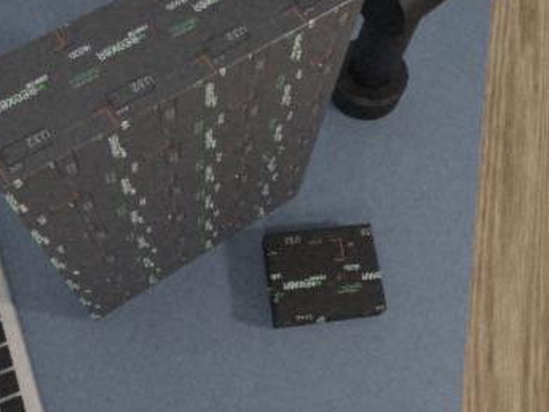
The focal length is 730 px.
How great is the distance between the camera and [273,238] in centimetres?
58.3

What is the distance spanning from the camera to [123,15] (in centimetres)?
33.7

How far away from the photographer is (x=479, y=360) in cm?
143.5

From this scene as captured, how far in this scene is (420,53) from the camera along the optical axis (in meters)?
0.686

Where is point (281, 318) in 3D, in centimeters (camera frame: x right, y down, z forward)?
(0.6, 8.5, 56.3)

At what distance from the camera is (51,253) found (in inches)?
15.71

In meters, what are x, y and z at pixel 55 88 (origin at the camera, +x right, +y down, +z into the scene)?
(-0.096, -0.052, 0.322)

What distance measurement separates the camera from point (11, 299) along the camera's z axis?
0.574 m

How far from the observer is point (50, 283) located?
0.585 meters

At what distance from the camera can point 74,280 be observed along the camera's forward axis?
0.461 metres

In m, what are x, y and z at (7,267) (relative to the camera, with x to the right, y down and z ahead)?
(-0.210, 0.048, 0.586)

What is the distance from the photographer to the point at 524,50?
5.521ft
